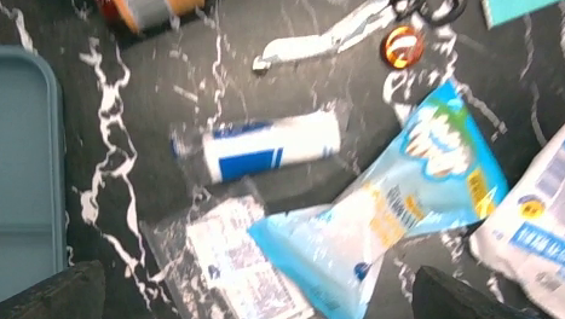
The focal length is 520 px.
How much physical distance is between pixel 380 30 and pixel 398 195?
111mm

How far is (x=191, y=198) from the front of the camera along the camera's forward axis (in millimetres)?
346

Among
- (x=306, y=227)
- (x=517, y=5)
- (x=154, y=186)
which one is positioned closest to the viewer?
(x=306, y=227)

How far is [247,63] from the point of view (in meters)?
0.35

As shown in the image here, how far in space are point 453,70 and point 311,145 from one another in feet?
0.39

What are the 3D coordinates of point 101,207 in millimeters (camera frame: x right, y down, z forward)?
(-120, 32, 340)

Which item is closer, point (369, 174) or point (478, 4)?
point (369, 174)

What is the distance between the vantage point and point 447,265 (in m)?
0.37

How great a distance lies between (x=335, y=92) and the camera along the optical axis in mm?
358

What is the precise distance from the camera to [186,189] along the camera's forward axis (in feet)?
1.13

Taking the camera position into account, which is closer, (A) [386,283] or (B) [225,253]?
(B) [225,253]

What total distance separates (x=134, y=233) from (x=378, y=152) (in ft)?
0.57

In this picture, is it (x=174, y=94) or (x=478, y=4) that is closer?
(x=174, y=94)

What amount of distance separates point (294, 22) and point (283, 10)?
0.01 meters

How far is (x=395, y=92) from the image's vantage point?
363mm

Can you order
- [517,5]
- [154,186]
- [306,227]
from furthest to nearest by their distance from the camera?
[517,5] → [154,186] → [306,227]

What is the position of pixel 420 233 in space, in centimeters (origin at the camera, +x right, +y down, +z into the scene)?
(9.3, 5.1, 35.3)

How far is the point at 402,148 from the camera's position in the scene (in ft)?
1.13

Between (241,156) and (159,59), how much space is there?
86 millimetres

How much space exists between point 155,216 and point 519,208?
0.801ft

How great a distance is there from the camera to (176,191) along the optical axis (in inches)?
13.59

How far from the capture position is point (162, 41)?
34.4cm

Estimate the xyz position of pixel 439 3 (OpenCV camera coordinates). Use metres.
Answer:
(0.105, -0.104, 0.366)
